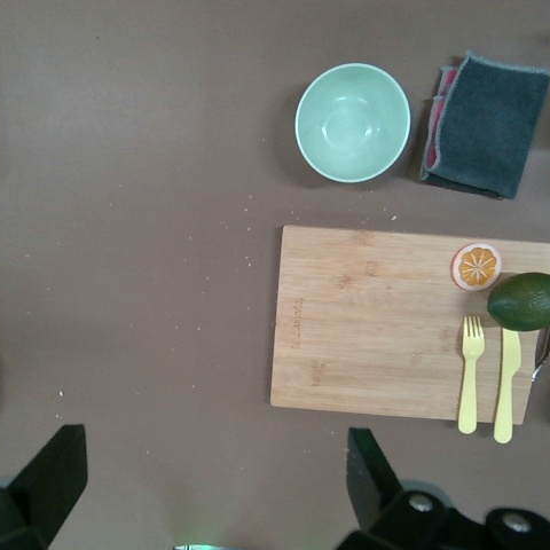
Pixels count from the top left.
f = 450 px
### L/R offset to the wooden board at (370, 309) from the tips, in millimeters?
From here, 162 millimeters to the right.

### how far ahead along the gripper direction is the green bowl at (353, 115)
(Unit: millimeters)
It's 355 millimeters.

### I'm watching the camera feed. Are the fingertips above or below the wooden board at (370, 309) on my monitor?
In the shot, the fingertips are below the wooden board at (370, 309).

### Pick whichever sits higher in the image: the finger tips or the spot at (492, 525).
In the image, the finger tips appear higher than the spot at (492, 525).

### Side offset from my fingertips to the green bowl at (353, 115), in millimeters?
Looks like 129 millimeters to the right.

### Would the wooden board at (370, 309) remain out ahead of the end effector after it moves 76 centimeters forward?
No

